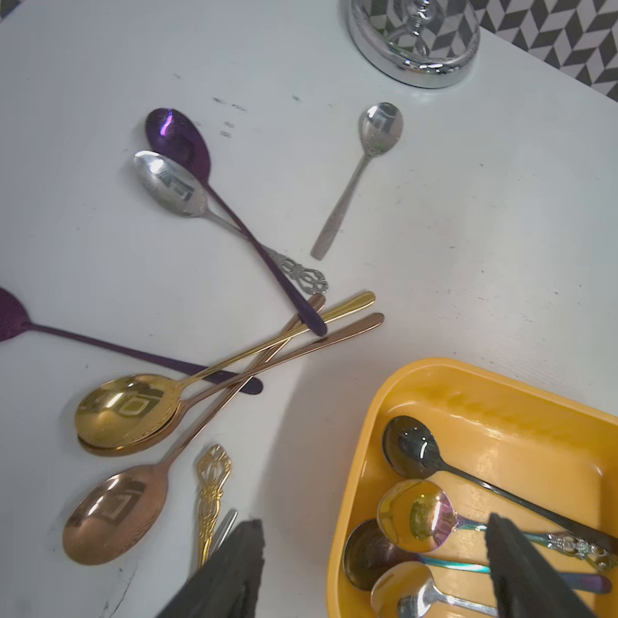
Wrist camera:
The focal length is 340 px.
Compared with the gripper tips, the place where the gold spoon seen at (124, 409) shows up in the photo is higher.
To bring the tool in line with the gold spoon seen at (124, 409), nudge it left.
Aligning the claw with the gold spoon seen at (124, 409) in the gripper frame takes 14 cm to the left and 5 cm down.
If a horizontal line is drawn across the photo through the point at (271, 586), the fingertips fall above it.
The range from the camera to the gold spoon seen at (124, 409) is 22 cm.
